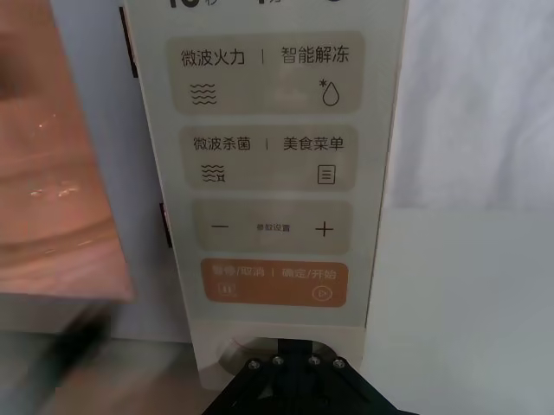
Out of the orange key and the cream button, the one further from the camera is the cream button.
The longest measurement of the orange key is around 58 mm.
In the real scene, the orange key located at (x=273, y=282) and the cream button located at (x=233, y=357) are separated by 52 mm, point to point.
